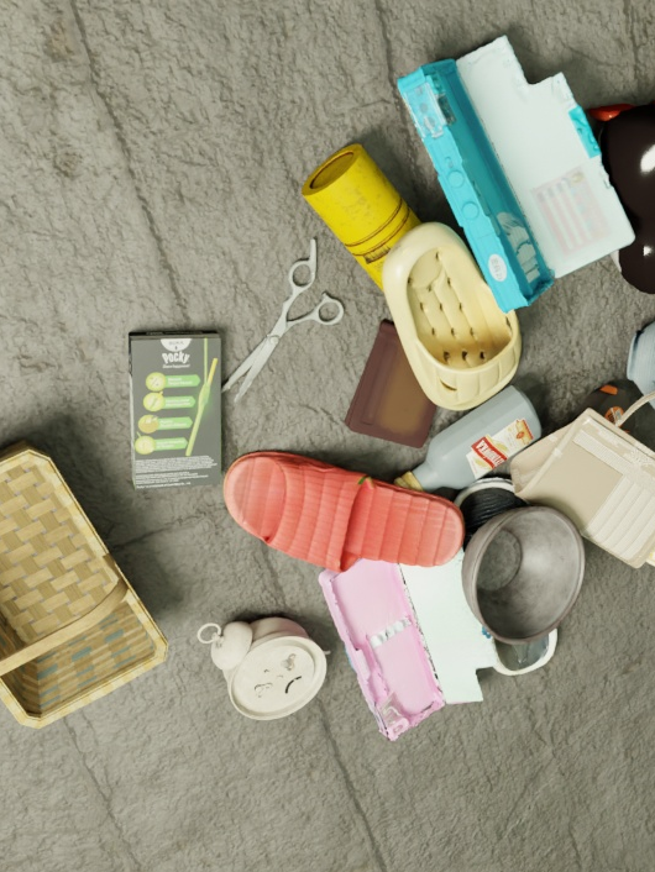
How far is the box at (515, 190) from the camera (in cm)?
104.8
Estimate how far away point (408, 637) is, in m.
1.213
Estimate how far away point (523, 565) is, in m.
1.145
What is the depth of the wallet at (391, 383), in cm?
115.1
